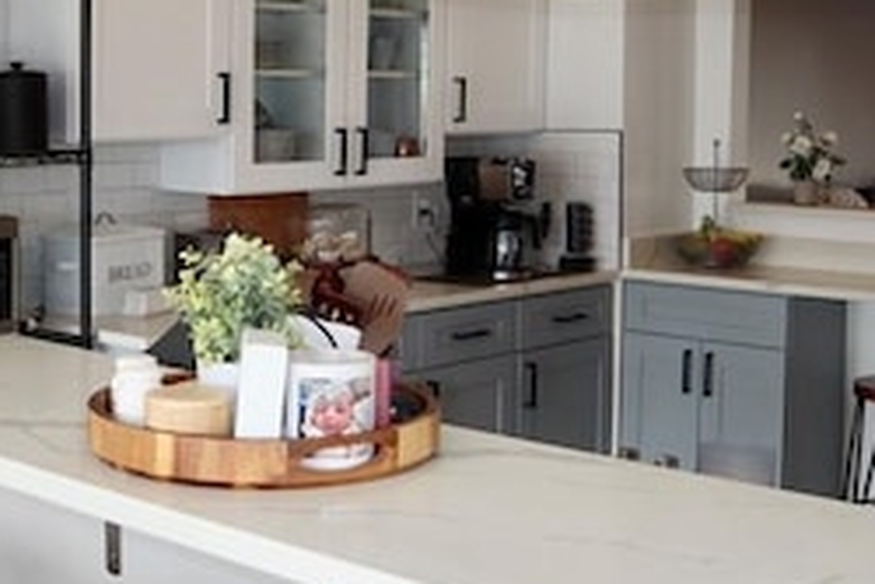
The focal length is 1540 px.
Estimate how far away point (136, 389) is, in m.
1.969
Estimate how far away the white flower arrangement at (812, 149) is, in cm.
523.8
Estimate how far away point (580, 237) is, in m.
5.059
